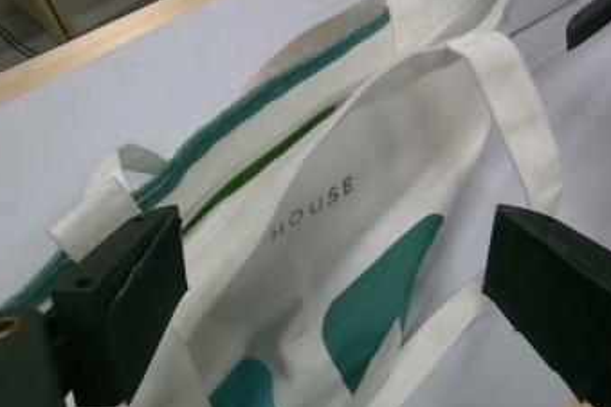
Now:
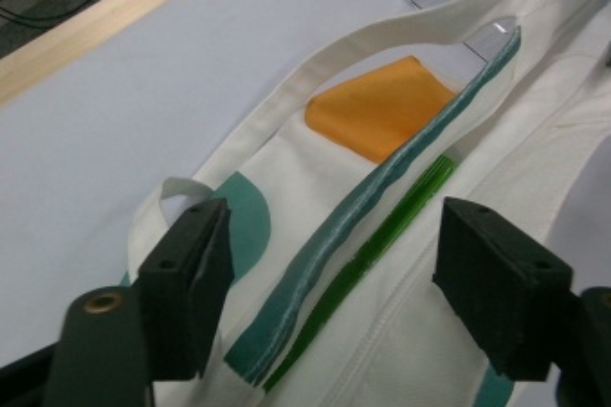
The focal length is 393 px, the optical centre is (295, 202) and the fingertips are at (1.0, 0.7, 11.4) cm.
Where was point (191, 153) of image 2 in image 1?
[170, 142]
